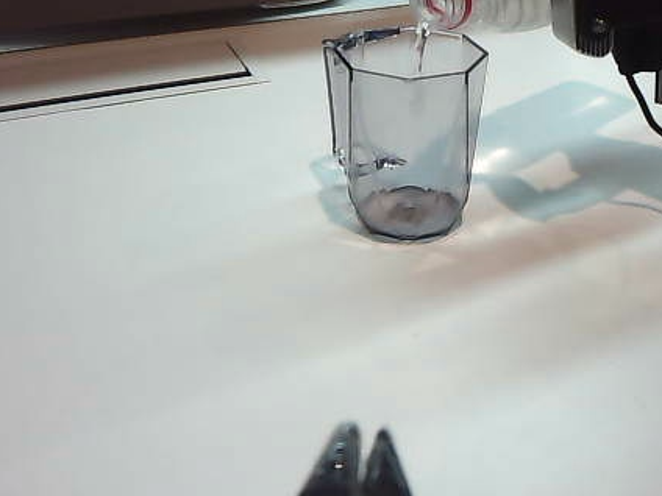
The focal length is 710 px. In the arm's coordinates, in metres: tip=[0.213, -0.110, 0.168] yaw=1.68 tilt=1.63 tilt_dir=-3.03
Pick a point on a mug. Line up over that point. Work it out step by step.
Mug: pixel (405, 131)
Spot straight below the gripper: below the picture
Gap right in the picture ≈ -0.010 m
Gap up in the picture ≈ 0.271 m
Picture right, in the arm's axes = (cos(yaw), sin(yaw)) = (cos(1.68), sin(1.68)) = (-0.109, 0.994)
Picture up, in the arm's axes = (-sin(yaw), cos(yaw)) = (-0.994, -0.109)
Move = gap right × picture right + gap up × picture up = -0.010 × (-0.109, 0.994) + 0.271 × (-0.994, -0.109) = (-0.268, -0.039) m
Goal = tip + move = (0.213, -0.110) + (-0.268, -0.039) = (-0.055, -0.149) m
Length of the move = √((-0.268)² + (-0.039)²) = 0.271 m
Lined up before moving (within 0.02 m)? 0.271 ≥ 0.02, so no
